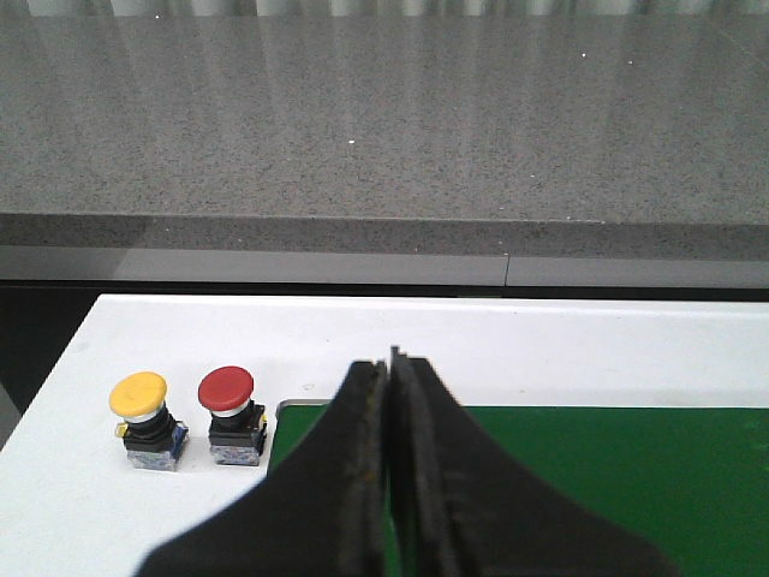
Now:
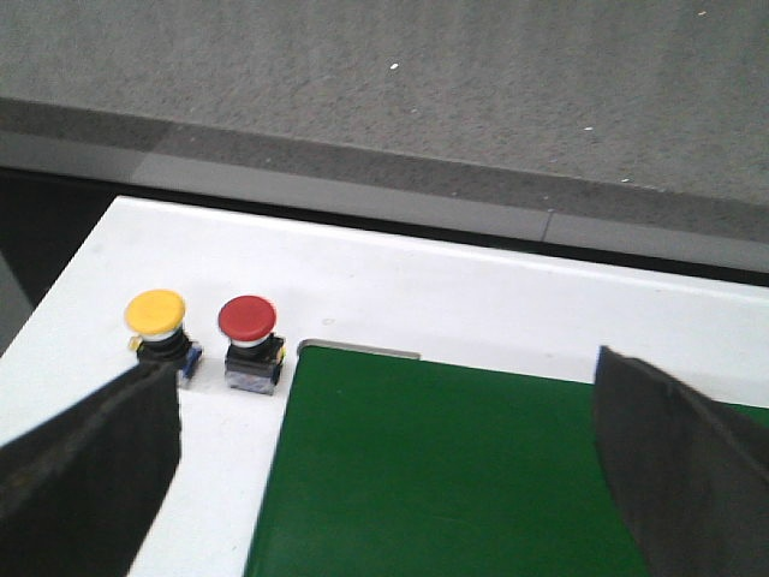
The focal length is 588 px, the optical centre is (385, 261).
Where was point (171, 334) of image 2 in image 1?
[154, 414]
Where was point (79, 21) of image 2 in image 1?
[58, 136]
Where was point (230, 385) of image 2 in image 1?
[216, 460]
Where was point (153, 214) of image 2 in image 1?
[137, 304]
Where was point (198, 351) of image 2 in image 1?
[184, 430]
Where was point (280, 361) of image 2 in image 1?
[263, 429]
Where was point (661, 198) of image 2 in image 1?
[605, 231]
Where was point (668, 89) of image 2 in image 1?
[604, 132]
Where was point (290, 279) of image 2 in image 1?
[270, 349]
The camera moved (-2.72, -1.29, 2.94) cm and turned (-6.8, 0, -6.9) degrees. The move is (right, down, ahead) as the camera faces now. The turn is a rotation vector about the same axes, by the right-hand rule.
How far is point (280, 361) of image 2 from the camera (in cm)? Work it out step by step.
Same point in image 1: (263, 429)
Lens distortion: small
Without the rotation = (263, 429) rotated by (6.8, 0, 6.9) degrees = (251, 341)
Parallax in x = 251 - 280 = -29 px
Pixels from centre = 251 - 385 = -134 px
Depth = (focal length * move right - pixels from centre * move ahead) / parallax = (588 * (-2.72) - (-134) * 2.94) / (-29) = (-1599.36 - (-393.96)) / (-29) = -1205.4 / (-29) = 41.6 cm
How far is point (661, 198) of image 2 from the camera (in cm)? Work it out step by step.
Same point in image 1: (605, 231)
Lens distortion: small
Without the rotation = (605, 231) rotated by (6.8, 0, 6.9) degrees = (614, 188)
Parallax in x = 614 - 661 = -47 px
Pixels from centre = 614 - 385 = 229 px
Depth = (focal length * move right - pixels from centre * move ahead) / parallax = (588 * (-2.72) - 229 * 2.94) / (-47) = (-1599.36 - 673.26) / (-47) = -2272.62 / (-47) = 48.4 cm
